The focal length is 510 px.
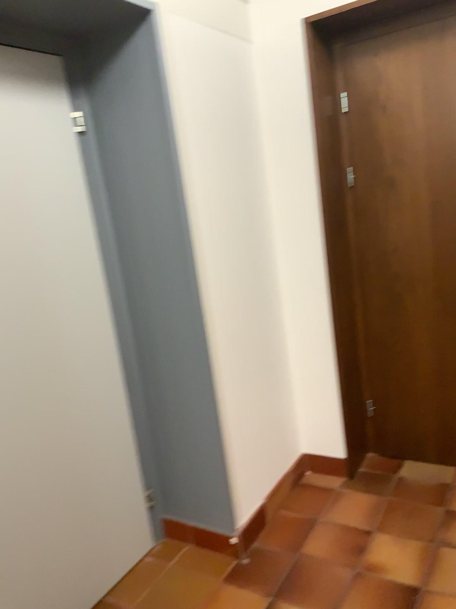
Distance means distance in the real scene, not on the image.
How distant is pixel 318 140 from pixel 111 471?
5.57ft

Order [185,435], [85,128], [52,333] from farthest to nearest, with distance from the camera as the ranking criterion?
[185,435] → [85,128] → [52,333]

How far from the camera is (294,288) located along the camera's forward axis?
2.56m

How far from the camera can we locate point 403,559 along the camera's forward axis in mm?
2010

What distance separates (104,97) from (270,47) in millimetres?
834

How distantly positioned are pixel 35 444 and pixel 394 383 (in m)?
1.80

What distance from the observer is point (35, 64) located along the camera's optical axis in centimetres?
177

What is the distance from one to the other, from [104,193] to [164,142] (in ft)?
1.14

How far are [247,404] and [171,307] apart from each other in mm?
560

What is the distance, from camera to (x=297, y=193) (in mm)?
2430

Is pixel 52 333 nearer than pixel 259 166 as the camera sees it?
Yes

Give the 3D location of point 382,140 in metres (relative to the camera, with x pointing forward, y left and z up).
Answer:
(2.41, -0.74, 0.75)

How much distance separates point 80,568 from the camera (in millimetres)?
1925

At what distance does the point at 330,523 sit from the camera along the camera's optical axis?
2.28m

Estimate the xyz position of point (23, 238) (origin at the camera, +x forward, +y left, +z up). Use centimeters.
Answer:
(173, 69, 20)

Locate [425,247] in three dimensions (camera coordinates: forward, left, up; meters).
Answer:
(2.42, -0.94, 0.24)

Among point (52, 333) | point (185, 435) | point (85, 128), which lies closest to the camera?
point (52, 333)

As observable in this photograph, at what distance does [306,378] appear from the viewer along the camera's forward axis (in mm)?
2629

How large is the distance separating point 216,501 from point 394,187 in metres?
1.66

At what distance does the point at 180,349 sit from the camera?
210 centimetres

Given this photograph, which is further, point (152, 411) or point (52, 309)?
point (152, 411)

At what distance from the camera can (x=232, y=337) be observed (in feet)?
7.02

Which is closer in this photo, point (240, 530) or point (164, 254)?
point (164, 254)
